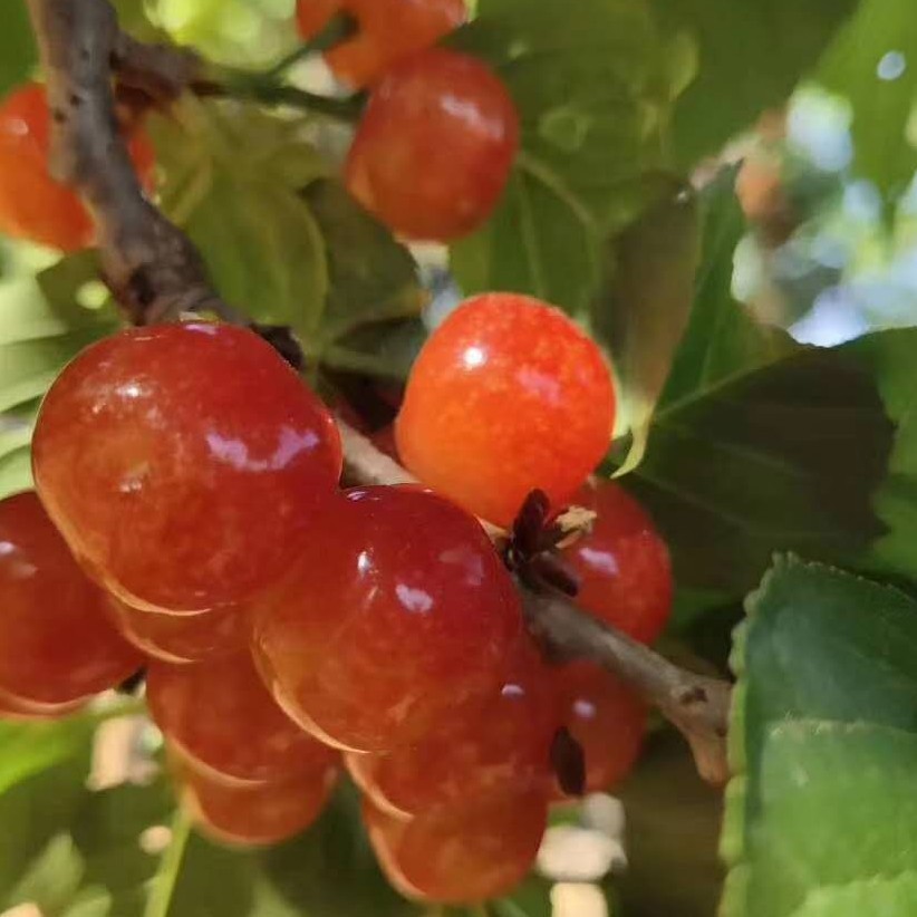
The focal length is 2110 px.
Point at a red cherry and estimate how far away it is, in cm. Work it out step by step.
Position in the image: (184, 464)
Endpoints: (39, 424), (322, 502)
Span in pixels = √((322 − 39)² + (502 − 424)²) = 294 px
True span ≈ 1.6 cm
Depth = focal length × true span / span in pixels = 2110 × 1.6 / 294 = 11.5 cm
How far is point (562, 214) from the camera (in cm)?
16.8
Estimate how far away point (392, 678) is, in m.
0.117
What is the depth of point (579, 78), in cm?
16.6
